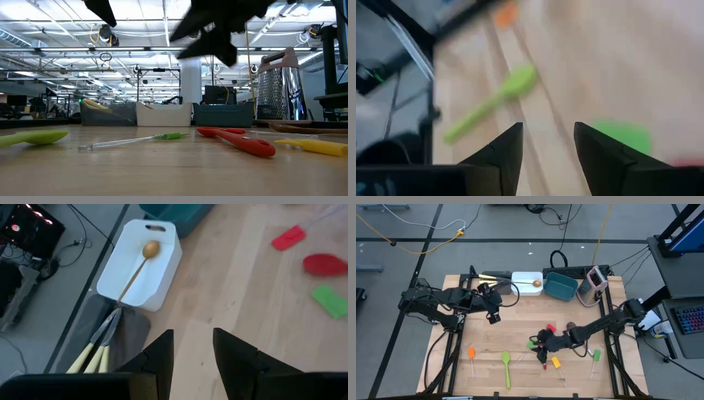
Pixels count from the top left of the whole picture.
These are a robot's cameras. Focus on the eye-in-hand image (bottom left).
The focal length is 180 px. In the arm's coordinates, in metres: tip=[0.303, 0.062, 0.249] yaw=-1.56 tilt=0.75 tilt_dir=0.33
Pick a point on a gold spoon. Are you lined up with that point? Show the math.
Gold spoon: at (151, 249)
Where the gripper would land if it went straight down: (219, 358)
Offset right in the image: about -0.143 m
Offset up in the image: about 0.269 m
Image right, in the arm's axes = (cos(yaw), sin(yaw)) = (cos(-1.56), sin(-1.56)) = (0.011, -1.000)
Image up, in the arm's axes = (-sin(yaw), cos(yaw)) = (1.000, 0.011)
Move = offset right * image right + offset up * image up = -0.143 * (0.011, -1.000) + 0.269 * (1.000, 0.011) = (0.267, 0.146) m
New position = tip + move = (0.303, 0.062) + (0.267, 0.146) = (0.570, 0.208) m
Length of the move = sqrt(0.267^2 + 0.146^2) = 0.304 m
Lined up (within 0.02 m)? 0.304 >= 0.02, so no
